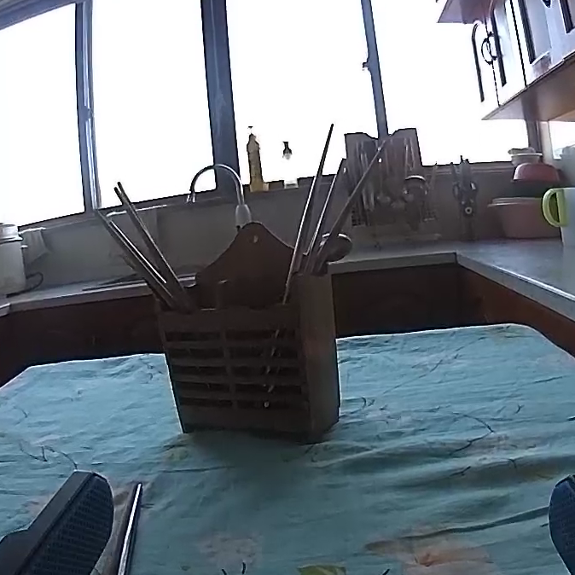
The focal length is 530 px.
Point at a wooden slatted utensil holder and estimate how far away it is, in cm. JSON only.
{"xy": [252, 358], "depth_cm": 43.1}
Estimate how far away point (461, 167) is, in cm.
173.2
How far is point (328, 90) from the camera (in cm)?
203.8
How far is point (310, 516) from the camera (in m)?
0.314
